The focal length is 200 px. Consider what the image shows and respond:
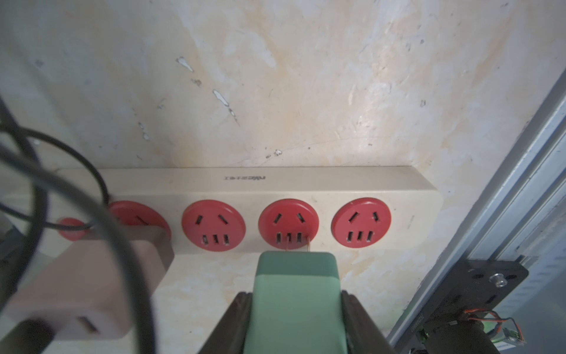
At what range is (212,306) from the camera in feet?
0.678

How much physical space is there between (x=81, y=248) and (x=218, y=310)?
0.510ft

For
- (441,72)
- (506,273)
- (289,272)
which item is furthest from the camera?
(506,273)

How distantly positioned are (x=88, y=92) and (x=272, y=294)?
0.133 m

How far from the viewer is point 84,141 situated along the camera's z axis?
116mm

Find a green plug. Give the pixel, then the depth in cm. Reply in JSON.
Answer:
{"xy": [295, 275], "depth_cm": 8.4}

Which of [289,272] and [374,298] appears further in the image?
[374,298]

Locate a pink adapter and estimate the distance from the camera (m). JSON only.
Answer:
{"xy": [91, 285], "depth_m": 0.078}

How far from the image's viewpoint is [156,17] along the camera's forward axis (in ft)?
0.296

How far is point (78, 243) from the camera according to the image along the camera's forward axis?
0.093 metres

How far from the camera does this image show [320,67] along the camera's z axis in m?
0.104

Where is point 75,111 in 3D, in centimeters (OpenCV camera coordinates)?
(-11.6, -3.8, 10.7)

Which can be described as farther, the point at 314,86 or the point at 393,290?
the point at 393,290

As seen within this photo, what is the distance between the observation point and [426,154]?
13.2 cm

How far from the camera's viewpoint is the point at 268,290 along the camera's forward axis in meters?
0.080

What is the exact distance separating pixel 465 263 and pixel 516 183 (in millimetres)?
79

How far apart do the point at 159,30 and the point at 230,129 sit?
5.1cm

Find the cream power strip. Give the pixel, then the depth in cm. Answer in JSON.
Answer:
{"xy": [306, 183], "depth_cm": 11.3}

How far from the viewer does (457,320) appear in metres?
0.203

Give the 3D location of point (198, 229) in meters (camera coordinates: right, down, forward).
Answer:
(-0.050, 0.022, 0.109)
